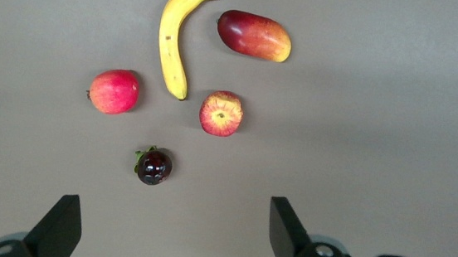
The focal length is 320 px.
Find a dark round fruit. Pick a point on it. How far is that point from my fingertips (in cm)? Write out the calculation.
Where the fingertips would meet: at (174, 212), depth ≈ 16.4 cm
Dark round fruit: at (154, 166), depth ≈ 54.2 cm
Forward = object depth − fingertip depth = 54.2 − 16.4 = 37.8 cm
Right of the fingertips ≈ -5.8 cm
Down from the fingertips ≈ 6.4 cm
Distance = √(forward² + right² + down²) = √(37.8² + (-5.8)² + 6.4²) = 38.8 cm
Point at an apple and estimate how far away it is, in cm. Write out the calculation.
Position in the image: (221, 110)
Edge pixels: (214, 134), (228, 91)
Size in pixels = √((228 − 214)² + (134 − 91)²) = 45 px
True size ≈ 7.4 cm
Depth = focal length × true size / size in pixels = 320 × 7.4 / 45 = 52.6 cm
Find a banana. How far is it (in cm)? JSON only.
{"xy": [186, 0], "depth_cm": 51.1}
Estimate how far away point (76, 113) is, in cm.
59.1
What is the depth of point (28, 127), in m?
0.605
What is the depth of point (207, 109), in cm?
50.1
